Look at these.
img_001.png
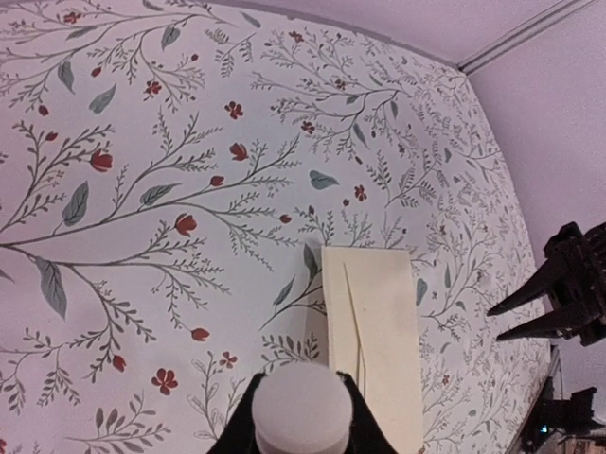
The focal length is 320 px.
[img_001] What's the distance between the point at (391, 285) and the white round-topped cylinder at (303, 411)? Approximately 26.9 cm
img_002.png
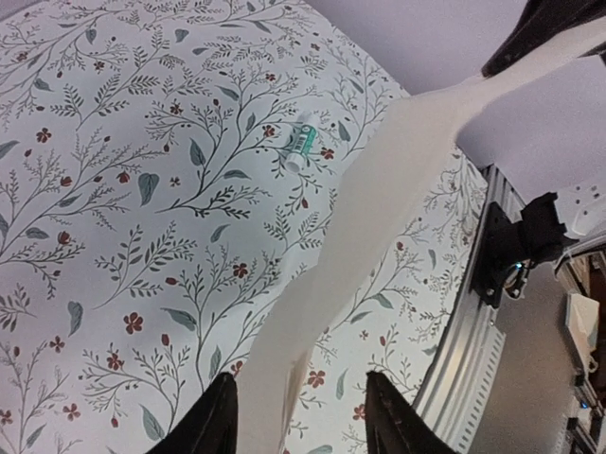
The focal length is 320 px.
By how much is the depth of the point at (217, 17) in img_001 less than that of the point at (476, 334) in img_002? 11.4 cm
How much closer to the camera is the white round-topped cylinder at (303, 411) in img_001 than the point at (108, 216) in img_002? 19.8 cm
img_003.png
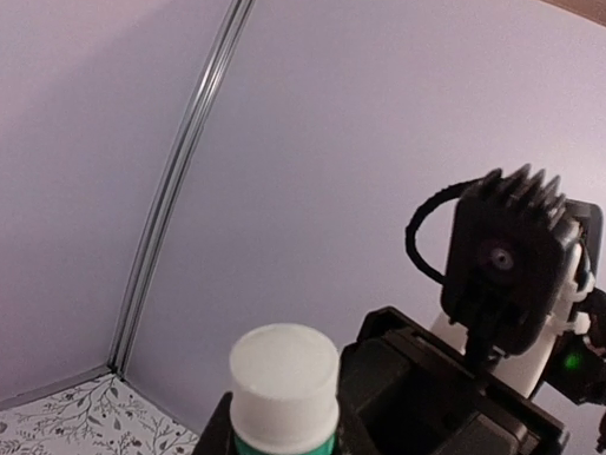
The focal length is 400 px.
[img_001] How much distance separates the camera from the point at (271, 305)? Approximately 23.0 cm
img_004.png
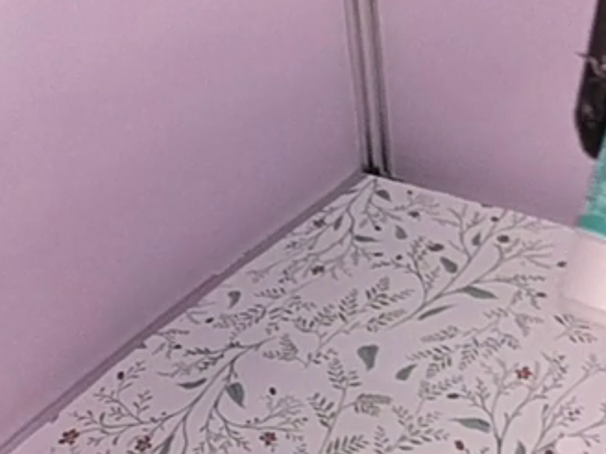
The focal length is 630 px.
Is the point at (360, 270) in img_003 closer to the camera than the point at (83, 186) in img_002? No
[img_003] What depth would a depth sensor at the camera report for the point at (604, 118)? Approximately 50.1 cm
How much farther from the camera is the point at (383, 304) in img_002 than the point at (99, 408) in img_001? 19.0 cm
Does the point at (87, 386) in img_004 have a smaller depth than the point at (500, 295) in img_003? No
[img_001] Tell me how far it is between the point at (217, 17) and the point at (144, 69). Approximately 10.8 cm
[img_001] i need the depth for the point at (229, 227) Approximately 22.8 cm
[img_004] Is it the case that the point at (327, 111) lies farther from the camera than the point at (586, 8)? Yes
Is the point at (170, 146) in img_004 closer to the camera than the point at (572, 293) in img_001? No
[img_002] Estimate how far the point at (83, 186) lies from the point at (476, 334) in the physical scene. Approximately 49.8 cm
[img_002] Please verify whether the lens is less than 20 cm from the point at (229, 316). No
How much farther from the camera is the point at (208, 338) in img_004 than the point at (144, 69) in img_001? 36.7 cm
